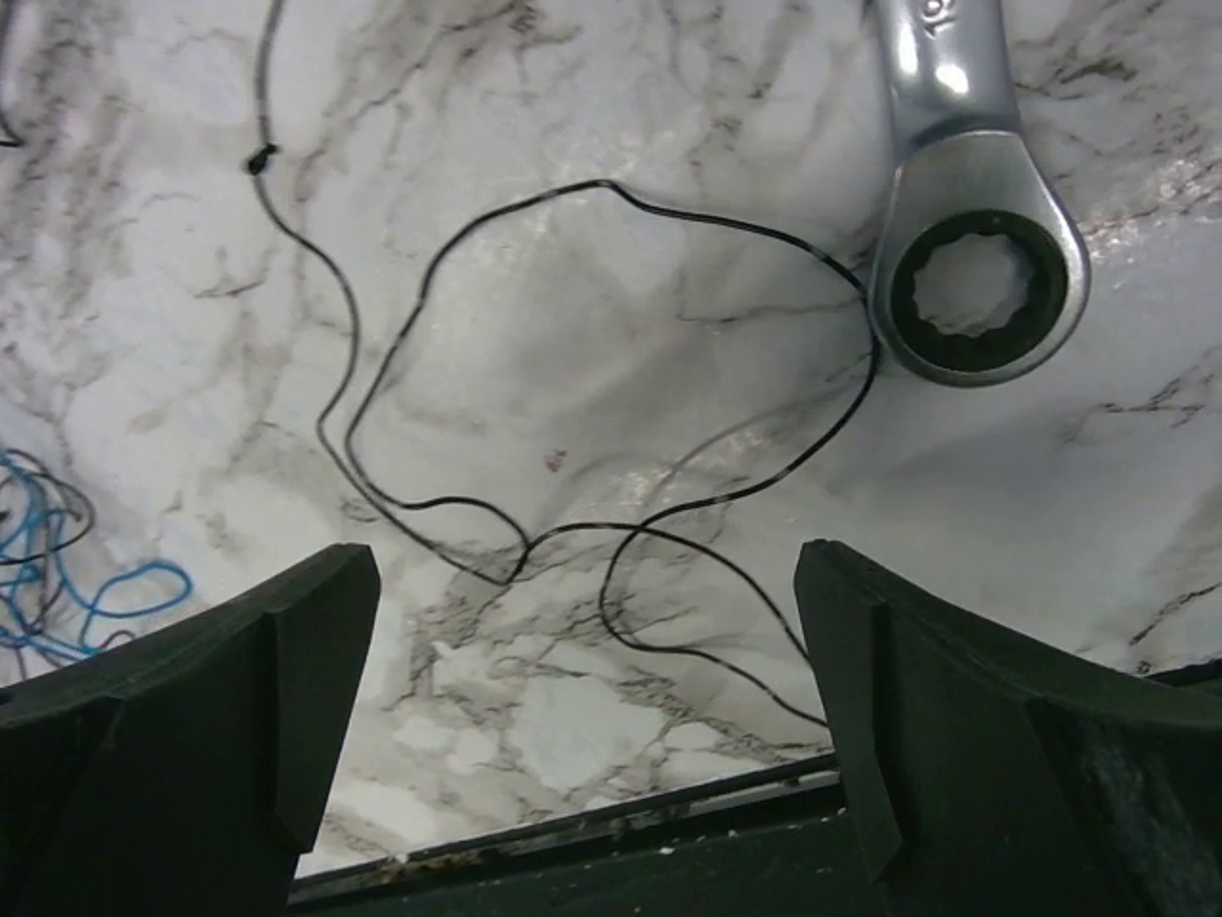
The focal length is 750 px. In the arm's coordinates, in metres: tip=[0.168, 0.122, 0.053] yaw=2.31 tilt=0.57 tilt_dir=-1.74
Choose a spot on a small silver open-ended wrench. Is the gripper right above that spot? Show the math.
Small silver open-ended wrench: at (969, 180)
Where the gripper would land: (649, 479)
Error right in the image ≈ 0.060 m
Error up in the image ≈ 0.070 m
Image right, in the arm's axes = (cos(yaw), sin(yaw)) = (cos(2.31), sin(2.31)) = (-0.674, 0.739)
Image up, in the arm's axes = (-sin(yaw), cos(yaw)) = (-0.739, -0.674)
Move = error right × image right + error up × image up = 0.060 × (-0.674, 0.739) + 0.070 × (-0.739, -0.674) = (-0.092, -0.003) m
Target = tip + move = (0.168, 0.122) + (-0.092, -0.003) = (0.076, 0.119) m
Length of the move = √((-0.092)² + (-0.003)²) = 0.092 m
Lined up (within 0.02 m)? 0.092 ≥ 0.02, so no
